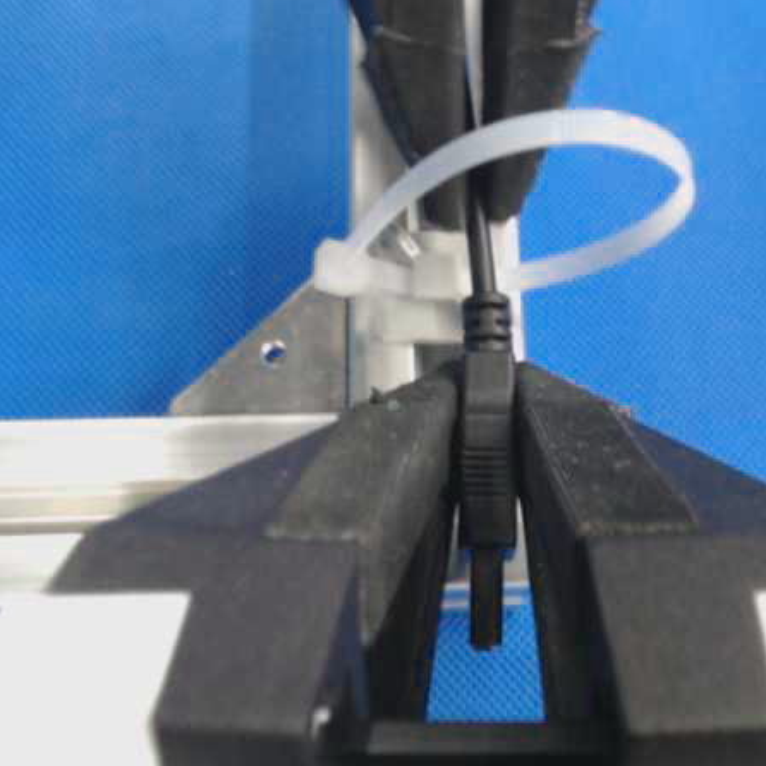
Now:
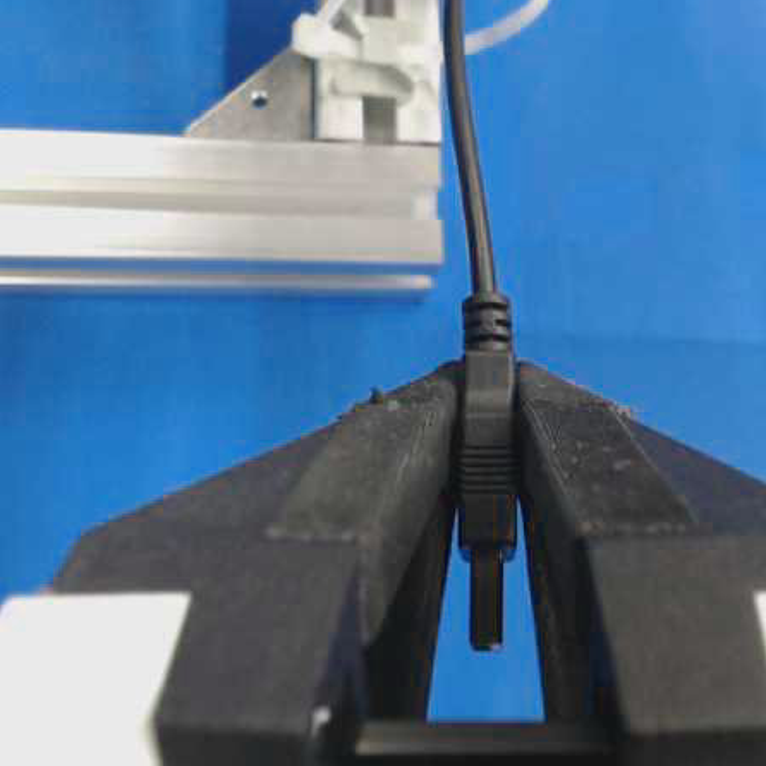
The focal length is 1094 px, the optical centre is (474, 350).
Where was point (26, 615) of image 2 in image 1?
on the gripper
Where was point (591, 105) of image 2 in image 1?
[730, 318]
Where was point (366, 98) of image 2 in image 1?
[420, 345]
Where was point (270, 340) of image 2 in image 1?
hidden
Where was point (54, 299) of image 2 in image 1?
out of view
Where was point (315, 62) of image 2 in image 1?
[348, 302]
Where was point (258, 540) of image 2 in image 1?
on the gripper
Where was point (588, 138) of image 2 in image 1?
[728, 364]
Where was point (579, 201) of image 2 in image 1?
[723, 455]
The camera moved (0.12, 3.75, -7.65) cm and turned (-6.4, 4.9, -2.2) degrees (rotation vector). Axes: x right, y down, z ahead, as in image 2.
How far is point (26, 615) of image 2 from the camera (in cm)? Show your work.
Match in image 1: it moves with the camera, so can't triangulate
Depth by eye ~ 6.9 cm
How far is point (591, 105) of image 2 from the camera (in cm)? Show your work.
Match in image 1: (730, 318)
Lens distortion: small
Without the rotation = (730, 318) rotated by (6.4, -4.9, 2.2) degrees = (638, 204)
Parallax in y = 204 - 105 = 99 px
Pixels from centre = 204 - 350 = -146 px
Depth = (focal length * move down - pixels from centre * move ahead) / parallax = (1094 * 3.75 - (-146) * (-7.65)) / 99 = (4102.5 - 1116.9) / 99 = 2985.6 / 99 = 30.2 cm
